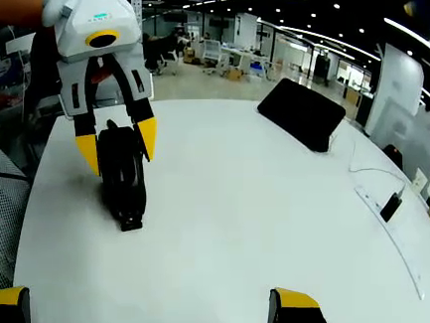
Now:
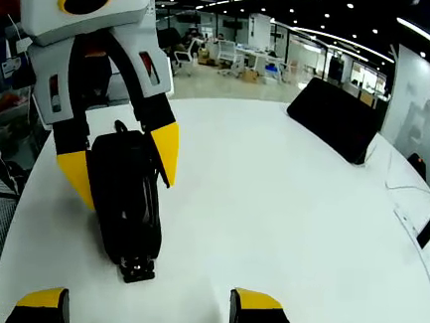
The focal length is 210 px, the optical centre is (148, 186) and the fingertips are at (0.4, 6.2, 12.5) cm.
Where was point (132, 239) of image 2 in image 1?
[126, 197]
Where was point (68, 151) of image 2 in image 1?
[83, 134]
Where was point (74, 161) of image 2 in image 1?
[88, 141]
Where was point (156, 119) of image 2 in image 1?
[141, 115]
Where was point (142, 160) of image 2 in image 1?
[133, 141]
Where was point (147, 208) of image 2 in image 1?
[136, 175]
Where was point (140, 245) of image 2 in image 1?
[131, 202]
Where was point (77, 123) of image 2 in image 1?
[90, 116]
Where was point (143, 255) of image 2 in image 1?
[134, 210]
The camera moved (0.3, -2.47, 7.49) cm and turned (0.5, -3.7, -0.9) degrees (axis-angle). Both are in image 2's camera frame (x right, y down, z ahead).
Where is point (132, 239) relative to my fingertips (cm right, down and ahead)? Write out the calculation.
Same point in image 1: (126, 197)
Lens distortion: small
With the camera's turn undone = (126, 197) rotated by (-0.5, 3.7, 0.9) degrees = (139, 199)
Shift in y = 199 - 239 = -40 px
Pixels from centre = 199 - 186 = 13 px
Depth = (focal length · move down - pixels from centre · move ahead) / shift = (210 · (-2.47) - 13 · 7.49) / (-40) = (-518.7 - 97.37) / (-40) = -616.07 / (-40) = 15.4 cm
Right of the camera = (x - centre x) · depth / focal length = (132 - 148) · 15.4 / 210 = -1.2 cm
Down from the camera = (y - centre y) · depth / focal length = (239 - 186) · 15.4 / 210 = 3.9 cm
Offset = (right, down, depth) - fingertips = (-1.2, 3.9, 15.4) - (0.4, 6.2, 12.5) = (-1.6, -2.3, 2.9) cm
Would closing now pinch that exact spot? no
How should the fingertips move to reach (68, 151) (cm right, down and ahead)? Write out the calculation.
Same point in image 1: (83, 134)
Lens distortion: small
With the camera's turn undone = (83, 134) rotated by (-0.5, 3.7, 0.9) degrees = (98, 136)
Shift in x = 98 - 68 = 30 px
Pixels from centre = 98 - 148 = -50 px
Depth = (focal length · move right - pixels from centre · move ahead) / shift = (210 · 0.3 - (-50) · 7.49) / 30 = (63 - (-374.5)) / 30 = 437.5 / 30 = 14.6 cm
Right of the camera ≈ -6.0 cm
Down from the camera ≈ -2.6 cm
Offset = (right, down, depth) - fingertips = (-6.0, -2.6, 14.6) - (0.4, 6.2, 12.5) = (-6.4, -8.8, 2.1) cm
Would closing now pinch that exact spot? no
